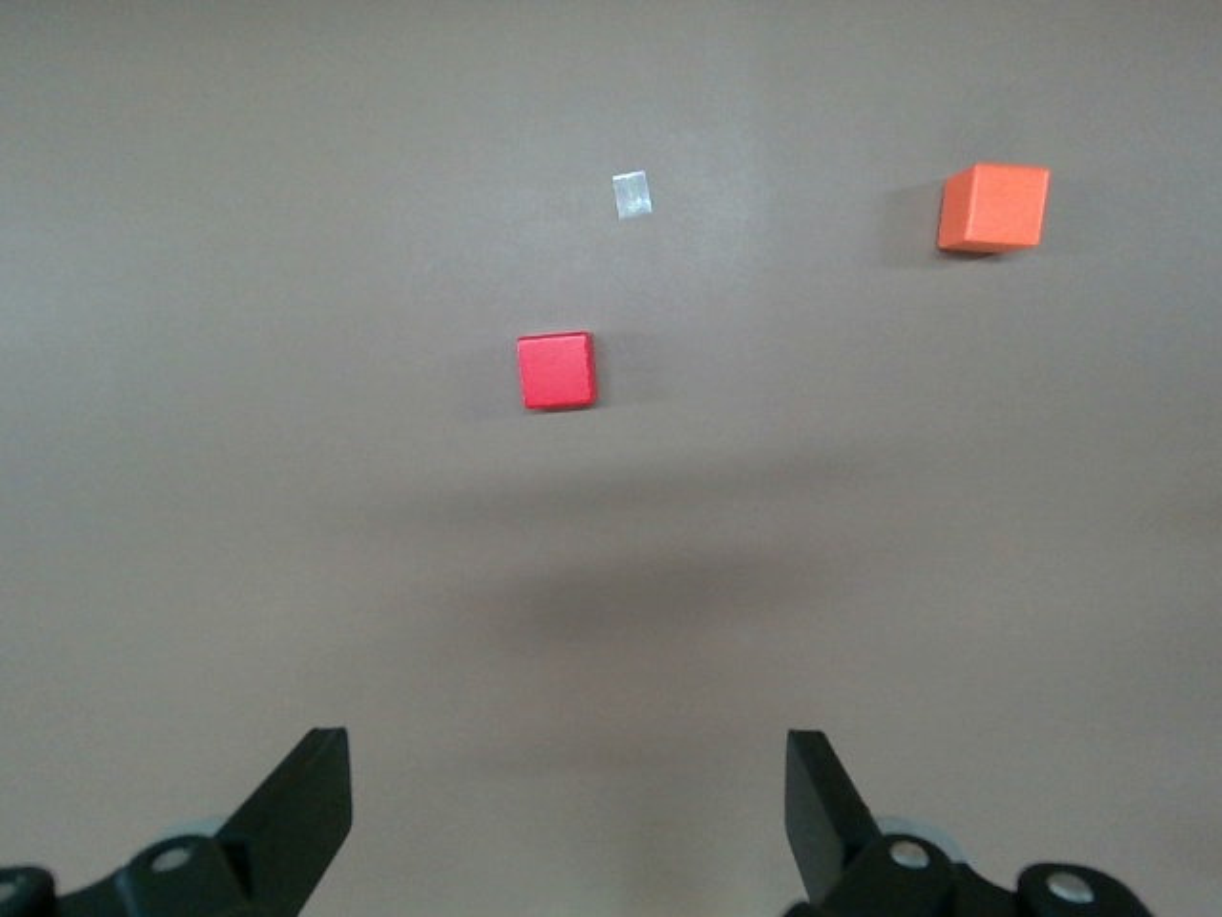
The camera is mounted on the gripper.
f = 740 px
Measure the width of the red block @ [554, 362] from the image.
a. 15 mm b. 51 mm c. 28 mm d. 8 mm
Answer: b
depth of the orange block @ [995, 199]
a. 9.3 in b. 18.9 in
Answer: b
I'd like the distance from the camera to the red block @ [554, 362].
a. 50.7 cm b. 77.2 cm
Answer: a
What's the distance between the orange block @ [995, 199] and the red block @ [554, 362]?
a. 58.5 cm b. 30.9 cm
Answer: b
